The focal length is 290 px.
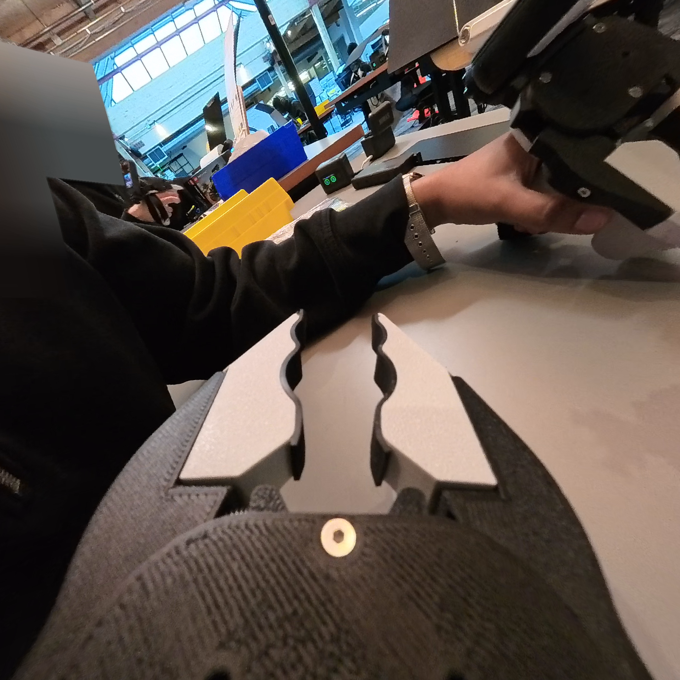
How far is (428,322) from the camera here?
238 mm

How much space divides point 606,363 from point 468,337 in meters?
0.075

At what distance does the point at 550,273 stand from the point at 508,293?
3.1 centimetres

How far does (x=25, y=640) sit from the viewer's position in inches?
6.44

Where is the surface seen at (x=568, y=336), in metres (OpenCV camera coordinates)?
(0.137, -0.002, 0.171)

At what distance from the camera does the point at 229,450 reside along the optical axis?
0.225 ft

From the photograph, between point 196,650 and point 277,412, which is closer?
point 196,650

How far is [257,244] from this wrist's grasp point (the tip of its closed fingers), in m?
0.189

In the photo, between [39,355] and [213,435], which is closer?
[213,435]

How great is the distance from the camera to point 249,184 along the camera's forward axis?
84.4cm

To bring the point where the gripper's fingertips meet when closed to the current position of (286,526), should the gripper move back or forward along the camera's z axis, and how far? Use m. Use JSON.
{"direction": "back", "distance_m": 0.101}

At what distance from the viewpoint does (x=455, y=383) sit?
0.295 feet

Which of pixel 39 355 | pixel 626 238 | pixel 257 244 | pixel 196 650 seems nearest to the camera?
pixel 196 650

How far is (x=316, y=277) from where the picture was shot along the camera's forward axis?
0.890 feet

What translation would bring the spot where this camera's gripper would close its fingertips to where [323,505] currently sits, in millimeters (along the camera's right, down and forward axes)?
(-10, 116, 22)

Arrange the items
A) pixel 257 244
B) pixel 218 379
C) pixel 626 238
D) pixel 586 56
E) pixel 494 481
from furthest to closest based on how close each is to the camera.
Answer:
1. pixel 257 244
2. pixel 626 238
3. pixel 586 56
4. pixel 218 379
5. pixel 494 481

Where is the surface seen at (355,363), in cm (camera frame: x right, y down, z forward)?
(1.3, 2.0, 24.7)

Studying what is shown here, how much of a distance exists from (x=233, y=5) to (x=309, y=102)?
223.08 inches

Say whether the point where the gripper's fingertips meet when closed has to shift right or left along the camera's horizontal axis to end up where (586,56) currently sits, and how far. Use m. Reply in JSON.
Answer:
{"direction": "right", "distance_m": 0.128}

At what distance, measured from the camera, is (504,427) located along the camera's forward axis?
7.6cm

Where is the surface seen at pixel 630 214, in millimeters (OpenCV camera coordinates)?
(147, -64, 144)

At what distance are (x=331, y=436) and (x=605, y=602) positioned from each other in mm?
169

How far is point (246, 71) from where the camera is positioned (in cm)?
491.2

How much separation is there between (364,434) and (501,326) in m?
0.122

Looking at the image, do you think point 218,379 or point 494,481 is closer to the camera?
point 494,481

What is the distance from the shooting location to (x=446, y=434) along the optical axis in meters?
0.073

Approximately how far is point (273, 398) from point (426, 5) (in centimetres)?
42.6
